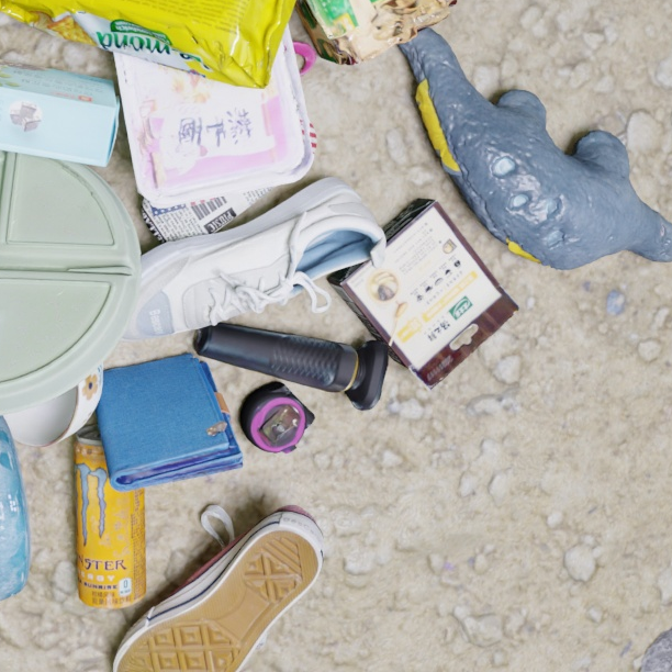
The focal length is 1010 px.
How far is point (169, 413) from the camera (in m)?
0.79
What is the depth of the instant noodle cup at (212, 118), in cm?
79.2
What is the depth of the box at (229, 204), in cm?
84.4
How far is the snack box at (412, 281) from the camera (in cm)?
88.6
